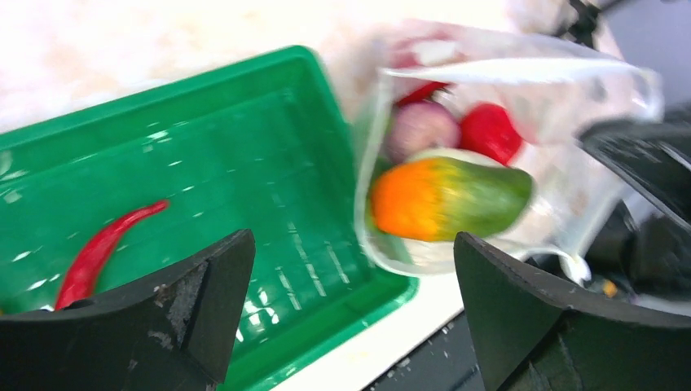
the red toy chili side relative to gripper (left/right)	left
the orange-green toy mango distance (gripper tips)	11 cm
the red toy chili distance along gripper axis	7 cm
